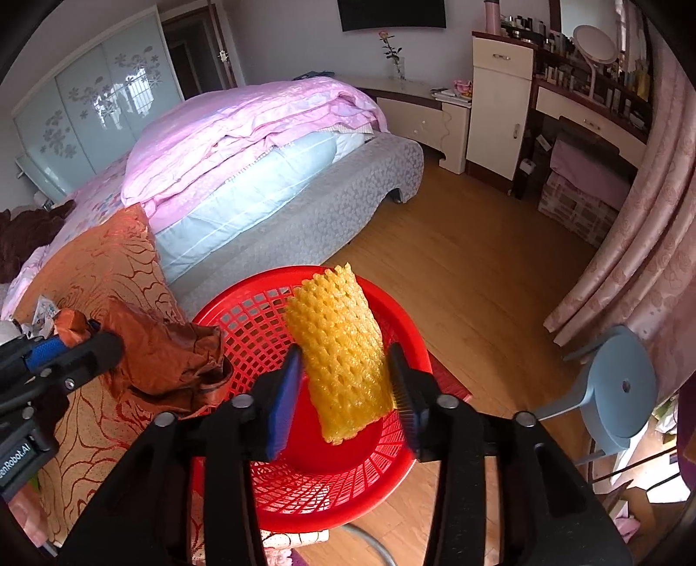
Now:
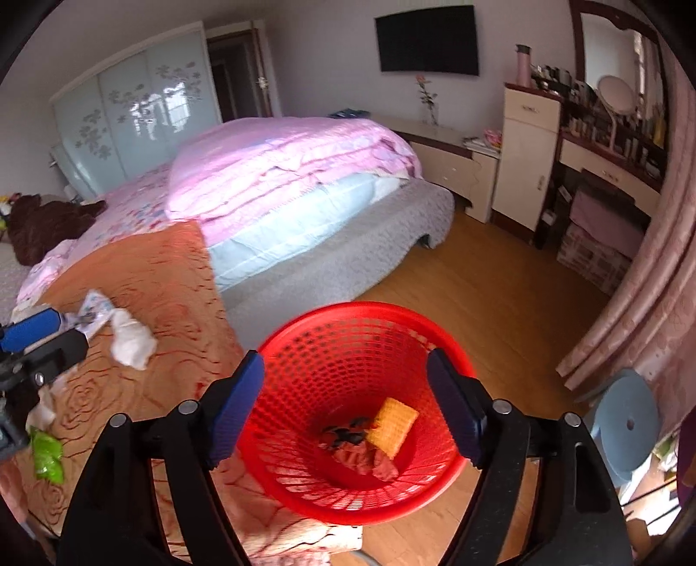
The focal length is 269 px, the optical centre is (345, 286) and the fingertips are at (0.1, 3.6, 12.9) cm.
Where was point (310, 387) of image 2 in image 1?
[267, 362]
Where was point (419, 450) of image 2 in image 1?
[387, 423]
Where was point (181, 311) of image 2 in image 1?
[110, 301]
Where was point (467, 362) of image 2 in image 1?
[420, 345]
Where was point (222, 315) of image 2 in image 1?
[164, 298]
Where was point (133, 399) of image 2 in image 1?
[73, 400]
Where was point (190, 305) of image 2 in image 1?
[123, 294]
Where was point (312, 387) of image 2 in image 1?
[269, 362]
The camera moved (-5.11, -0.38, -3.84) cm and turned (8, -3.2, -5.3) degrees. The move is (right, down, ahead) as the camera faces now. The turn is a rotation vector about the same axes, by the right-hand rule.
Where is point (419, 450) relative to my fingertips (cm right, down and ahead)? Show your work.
Match in image 1: (387, 423)
Lens distortion: too large to triangulate
Depth ≈ 28.1 cm
Right of the camera ≈ 9.2 cm
Down from the camera ≈ 20.5 cm
From the fingertips = (right, down, depth) − fingertips = (9.2, 20.5, 28.1) − (0.1, 3.6, 12.9) = (9.1, 16.9, 15.2) cm
Is that point where the fingertips would close? no
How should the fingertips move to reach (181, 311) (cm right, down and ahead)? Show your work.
Match in image 1: (110, 301)
Lens distortion: too large to triangulate
Depth ≈ 23.1 cm
Right of the camera ≈ -16.4 cm
Down from the camera ≈ 2.4 cm
From the fingertips = (right, down, depth) − fingertips = (-16.4, 2.4, 23.1) − (0.1, 3.6, 12.9) = (-16.5, -1.2, 10.2) cm
Is that point where the fingertips would close? no
